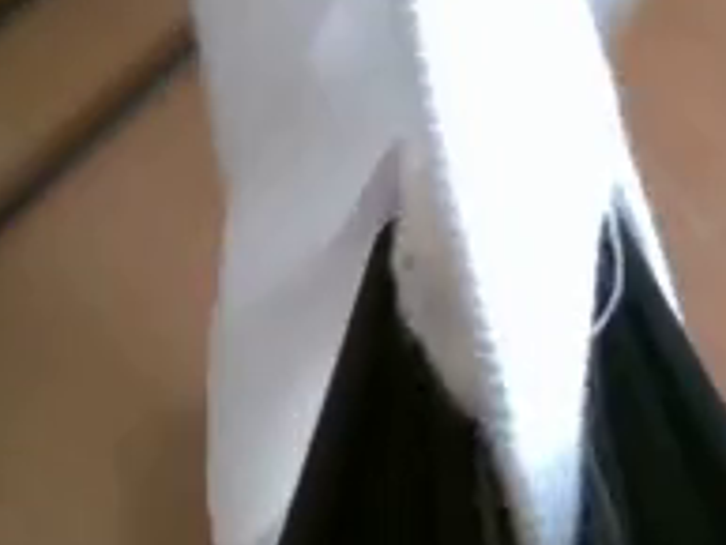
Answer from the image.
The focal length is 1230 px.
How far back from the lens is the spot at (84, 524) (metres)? 1.21
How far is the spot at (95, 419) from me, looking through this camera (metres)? 1.22
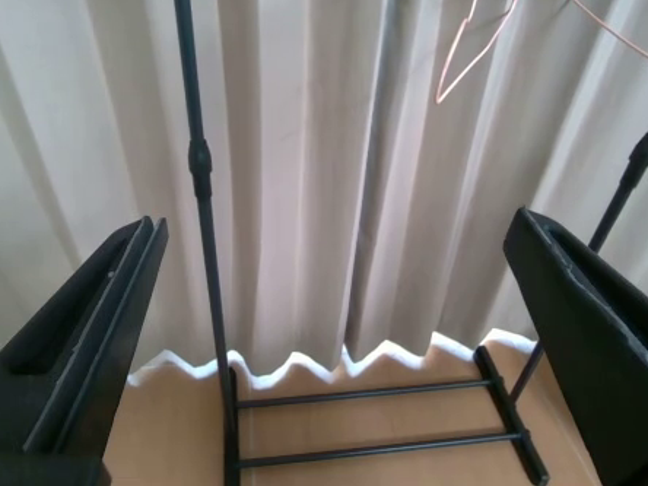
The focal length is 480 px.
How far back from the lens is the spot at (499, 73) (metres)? 0.90
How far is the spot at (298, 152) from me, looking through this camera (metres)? 0.94
